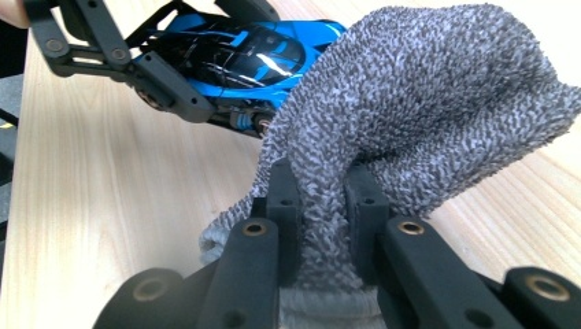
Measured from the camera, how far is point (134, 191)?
0.752 ft

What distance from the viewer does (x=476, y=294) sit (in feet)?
0.161

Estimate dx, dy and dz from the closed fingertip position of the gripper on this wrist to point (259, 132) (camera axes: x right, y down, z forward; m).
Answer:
(-0.024, -0.022, 0.033)

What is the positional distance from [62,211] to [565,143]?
370 mm

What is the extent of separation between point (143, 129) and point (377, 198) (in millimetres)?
245

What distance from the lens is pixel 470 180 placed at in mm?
88

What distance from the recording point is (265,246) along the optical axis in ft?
0.210

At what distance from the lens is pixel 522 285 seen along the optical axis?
2.09 inches

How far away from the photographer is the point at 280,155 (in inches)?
3.87

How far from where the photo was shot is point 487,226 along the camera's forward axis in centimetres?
18.1

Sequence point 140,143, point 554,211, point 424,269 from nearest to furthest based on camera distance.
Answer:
point 424,269, point 554,211, point 140,143

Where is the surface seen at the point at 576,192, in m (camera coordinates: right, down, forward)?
(0.179, 0.018, 0.185)

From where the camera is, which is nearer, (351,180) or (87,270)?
(351,180)

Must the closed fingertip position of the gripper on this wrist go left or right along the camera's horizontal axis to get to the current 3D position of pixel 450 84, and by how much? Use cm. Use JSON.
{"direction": "right", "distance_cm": 3.7}

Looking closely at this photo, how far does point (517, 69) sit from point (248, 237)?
0.086m

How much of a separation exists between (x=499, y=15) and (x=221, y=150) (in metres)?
0.196

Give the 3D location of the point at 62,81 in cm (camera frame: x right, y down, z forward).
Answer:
(-24.6, -8.9, 31.9)

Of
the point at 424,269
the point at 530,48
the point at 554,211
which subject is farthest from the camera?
the point at 554,211

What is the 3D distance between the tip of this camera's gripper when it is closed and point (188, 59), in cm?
10.2

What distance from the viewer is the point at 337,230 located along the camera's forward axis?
8.3 centimetres

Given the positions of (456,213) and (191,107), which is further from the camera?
(456,213)

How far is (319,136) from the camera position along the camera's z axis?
0.090m

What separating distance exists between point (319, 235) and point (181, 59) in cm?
13.0

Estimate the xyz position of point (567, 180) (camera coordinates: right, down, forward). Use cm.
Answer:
(17.8, 1.0, 19.0)

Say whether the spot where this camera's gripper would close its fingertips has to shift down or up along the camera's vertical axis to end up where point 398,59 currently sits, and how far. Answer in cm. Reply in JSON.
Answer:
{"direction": "up", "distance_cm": 3.7}

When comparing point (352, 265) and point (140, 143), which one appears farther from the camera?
point (140, 143)
